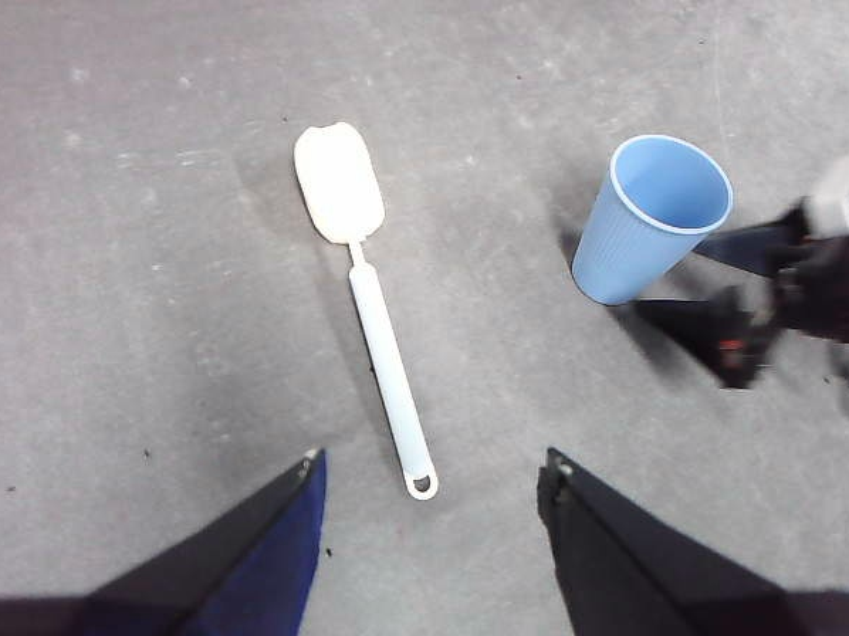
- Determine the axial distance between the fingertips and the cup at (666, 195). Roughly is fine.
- About 35 centimetres.
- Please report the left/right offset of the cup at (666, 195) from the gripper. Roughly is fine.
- Something like 16 centimetres right.
